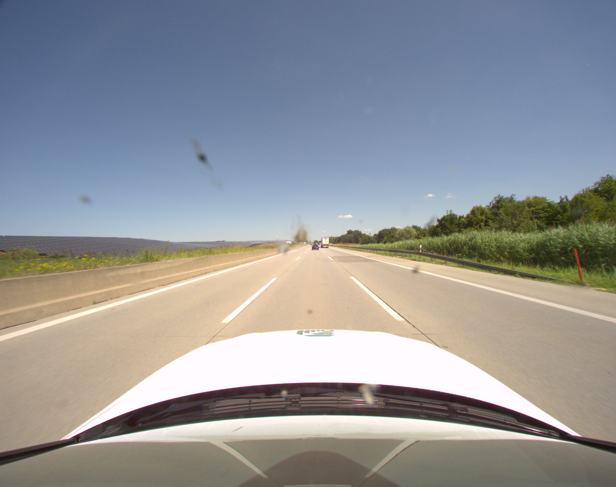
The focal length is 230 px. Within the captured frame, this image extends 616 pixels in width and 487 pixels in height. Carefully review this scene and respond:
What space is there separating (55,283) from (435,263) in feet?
60.5

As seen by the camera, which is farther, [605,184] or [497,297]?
[605,184]

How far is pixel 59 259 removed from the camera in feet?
22.9

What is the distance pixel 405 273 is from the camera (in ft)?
37.3

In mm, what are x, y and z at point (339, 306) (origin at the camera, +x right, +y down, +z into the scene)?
(670, 1545, 5644)

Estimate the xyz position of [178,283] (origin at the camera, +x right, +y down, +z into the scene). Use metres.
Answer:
(-5.49, 1.68, 9.44)

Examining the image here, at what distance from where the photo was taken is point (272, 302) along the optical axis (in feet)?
20.0

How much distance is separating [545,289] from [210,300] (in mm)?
10087

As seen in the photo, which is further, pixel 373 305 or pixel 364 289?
pixel 364 289

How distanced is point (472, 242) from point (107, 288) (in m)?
22.6

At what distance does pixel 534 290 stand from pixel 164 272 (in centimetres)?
1307

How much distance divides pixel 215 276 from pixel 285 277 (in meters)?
3.52

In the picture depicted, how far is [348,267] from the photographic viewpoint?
1464cm

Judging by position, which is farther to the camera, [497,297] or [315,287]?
[315,287]

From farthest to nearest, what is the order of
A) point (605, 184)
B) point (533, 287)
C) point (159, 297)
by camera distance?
point (605, 184)
point (533, 287)
point (159, 297)

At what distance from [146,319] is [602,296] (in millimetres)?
11398

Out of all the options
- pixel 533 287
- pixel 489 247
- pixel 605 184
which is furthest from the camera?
pixel 605 184

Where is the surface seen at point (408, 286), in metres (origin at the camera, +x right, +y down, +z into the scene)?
(3.33, 1.52, 7.97)

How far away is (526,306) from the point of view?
5.34 m

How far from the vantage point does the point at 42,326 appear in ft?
14.6

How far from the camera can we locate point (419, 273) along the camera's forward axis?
11405mm

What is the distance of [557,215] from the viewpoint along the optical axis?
29.3m

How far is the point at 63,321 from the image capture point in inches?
188
